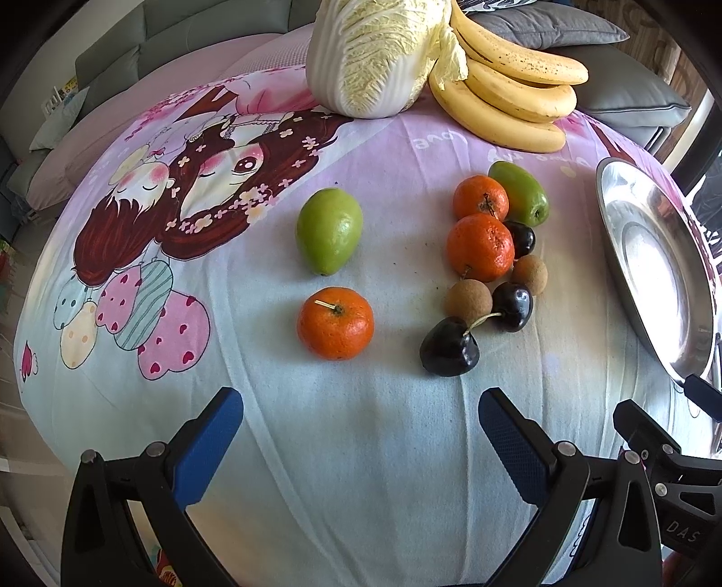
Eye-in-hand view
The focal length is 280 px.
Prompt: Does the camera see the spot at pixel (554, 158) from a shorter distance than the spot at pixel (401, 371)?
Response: No.

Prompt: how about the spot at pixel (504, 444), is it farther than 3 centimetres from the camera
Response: Yes.

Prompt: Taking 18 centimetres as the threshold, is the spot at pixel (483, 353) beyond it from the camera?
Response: No.

